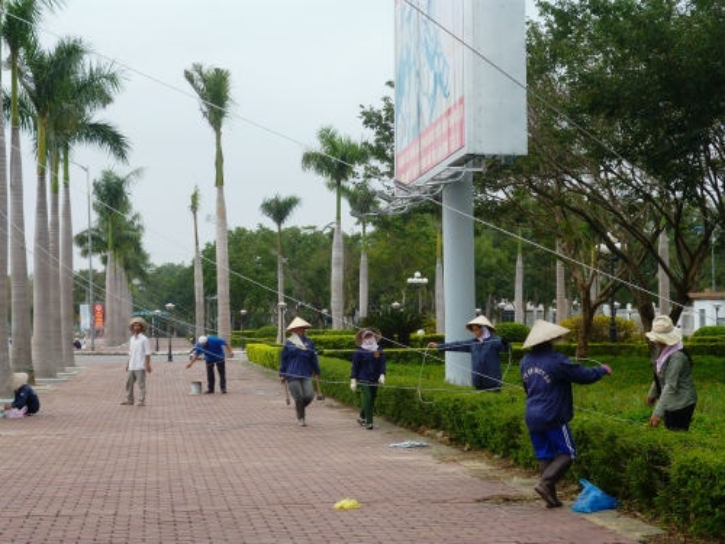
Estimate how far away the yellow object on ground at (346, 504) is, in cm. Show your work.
Edge pixels: (333, 504), (360, 504)
Physical size ≈ 21.1 cm
Size in pixels = 360 - 333 = 27 px
Focal length ≈ 1210 px
Depth = focal length · physical size / size in pixels = 1210 · 21.1 / 27 = 945.6 cm
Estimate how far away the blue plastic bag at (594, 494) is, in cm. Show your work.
Edge pixels: (572, 504), (617, 504)
Physical size ≈ 34.5 cm
Size in pixels = 617 - 572 = 45 px
Depth = focal length · physical size / size in pixels = 1210 · 34.5 / 45 = 927.7 cm
